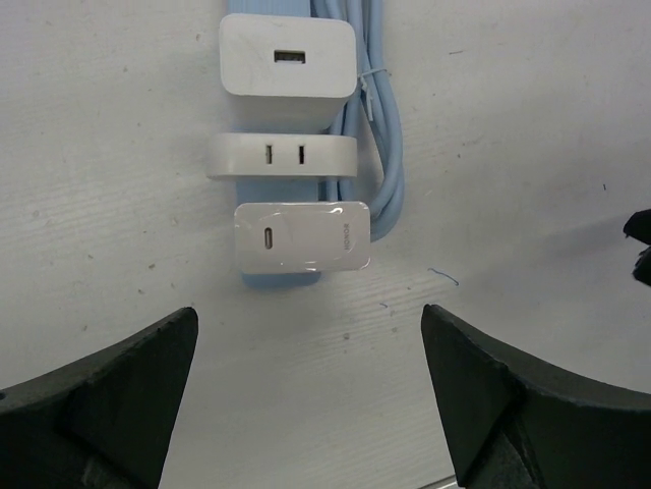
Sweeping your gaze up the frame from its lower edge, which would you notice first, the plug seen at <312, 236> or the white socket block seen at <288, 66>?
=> the plug
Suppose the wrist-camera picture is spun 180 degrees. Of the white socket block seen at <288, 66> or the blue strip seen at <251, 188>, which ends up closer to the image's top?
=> the blue strip
